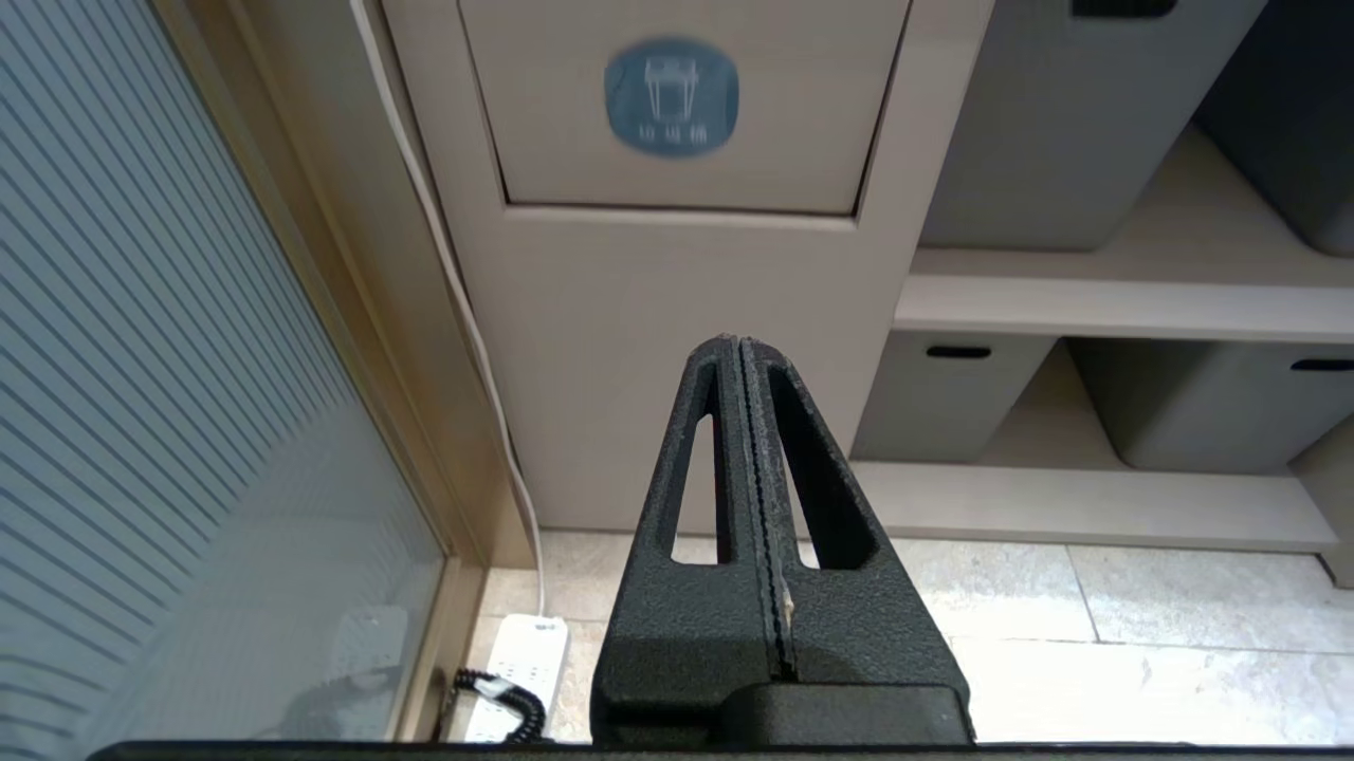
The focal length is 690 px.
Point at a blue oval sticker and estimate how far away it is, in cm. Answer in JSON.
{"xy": [670, 82], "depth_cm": 48.8}
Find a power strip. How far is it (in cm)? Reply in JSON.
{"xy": [533, 637], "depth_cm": 86.9}
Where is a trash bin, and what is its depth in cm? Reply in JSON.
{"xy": [1214, 408], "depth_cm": 88.5}
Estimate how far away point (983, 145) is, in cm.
61.9
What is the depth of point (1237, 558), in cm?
96.7
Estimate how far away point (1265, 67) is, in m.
0.814
